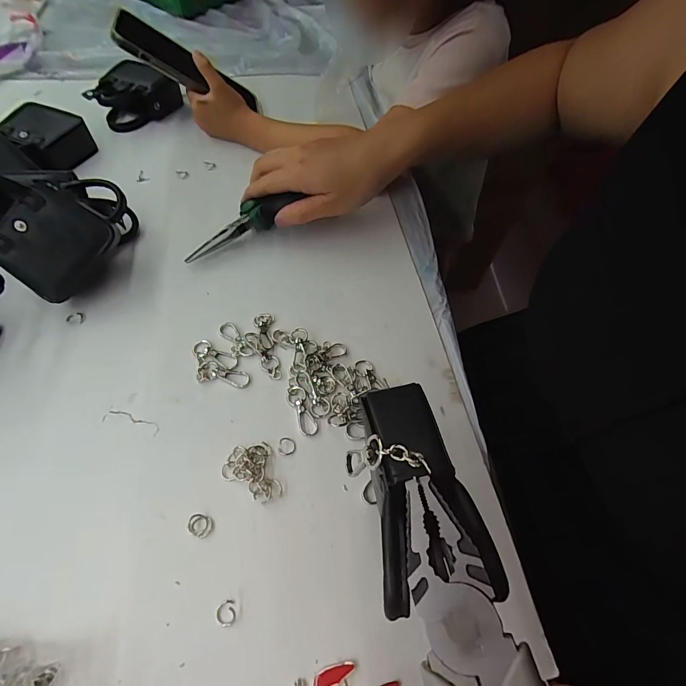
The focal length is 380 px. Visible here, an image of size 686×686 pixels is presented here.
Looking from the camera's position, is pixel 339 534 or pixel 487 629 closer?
pixel 487 629

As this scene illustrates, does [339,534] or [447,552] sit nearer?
[447,552]

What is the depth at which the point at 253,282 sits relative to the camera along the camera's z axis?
344mm

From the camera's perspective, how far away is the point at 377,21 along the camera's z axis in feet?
1.546

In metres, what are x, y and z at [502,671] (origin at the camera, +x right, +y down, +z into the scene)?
(0.051, 0.105, 0.120)

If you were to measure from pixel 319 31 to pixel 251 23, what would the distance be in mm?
134

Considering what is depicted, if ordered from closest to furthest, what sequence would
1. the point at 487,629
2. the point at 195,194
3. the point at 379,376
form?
the point at 487,629
the point at 379,376
the point at 195,194

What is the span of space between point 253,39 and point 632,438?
748mm

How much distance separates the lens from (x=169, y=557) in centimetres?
23.0

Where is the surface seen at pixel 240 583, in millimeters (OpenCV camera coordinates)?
(-62, 145, 226)

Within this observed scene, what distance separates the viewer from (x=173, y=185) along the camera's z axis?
0.419 meters

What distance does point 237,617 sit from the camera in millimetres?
217

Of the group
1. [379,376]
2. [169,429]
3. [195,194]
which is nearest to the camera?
[169,429]

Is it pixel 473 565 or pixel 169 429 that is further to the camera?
pixel 169 429

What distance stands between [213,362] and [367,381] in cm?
12.3

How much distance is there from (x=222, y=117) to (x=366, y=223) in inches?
8.21

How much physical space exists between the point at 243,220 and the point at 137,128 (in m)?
0.227

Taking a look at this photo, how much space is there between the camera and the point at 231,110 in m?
0.422

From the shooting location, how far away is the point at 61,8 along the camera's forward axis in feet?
2.159

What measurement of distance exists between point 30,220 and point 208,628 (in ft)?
0.996

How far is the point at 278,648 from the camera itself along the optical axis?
0.211 meters

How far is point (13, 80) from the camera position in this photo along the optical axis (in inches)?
19.53

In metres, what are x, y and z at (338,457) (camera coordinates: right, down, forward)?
(-0.003, 0.082, 0.269)
